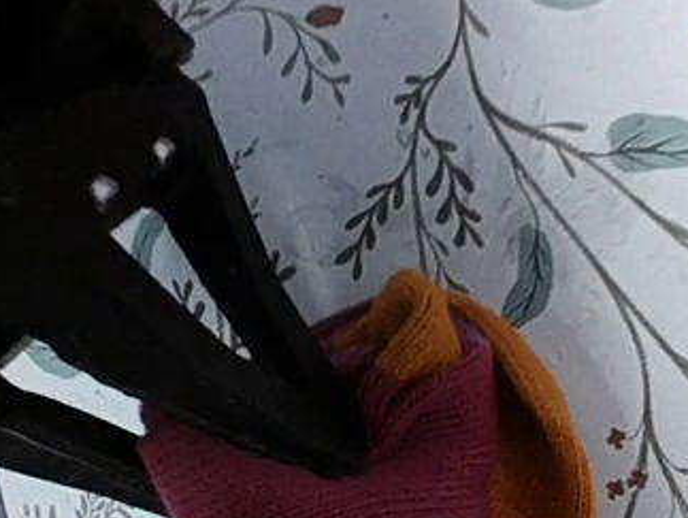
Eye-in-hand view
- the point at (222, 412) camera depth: 10.9 cm
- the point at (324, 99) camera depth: 18.3 cm
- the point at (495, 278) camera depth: 15.5 cm
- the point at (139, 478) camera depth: 12.1 cm
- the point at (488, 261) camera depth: 15.6 cm
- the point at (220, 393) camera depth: 10.7 cm
